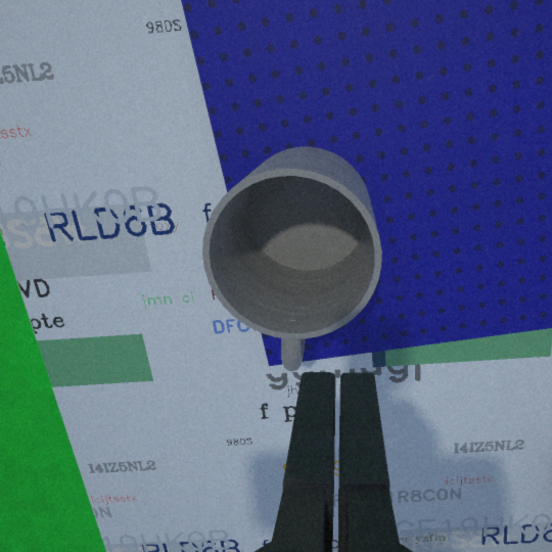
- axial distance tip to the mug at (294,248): 8 inches
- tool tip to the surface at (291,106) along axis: 7 inches
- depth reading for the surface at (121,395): 14 inches
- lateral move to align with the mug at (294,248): left by 1 inch
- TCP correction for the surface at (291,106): left by 1 inch and up by 3 inches
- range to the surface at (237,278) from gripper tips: 6 inches
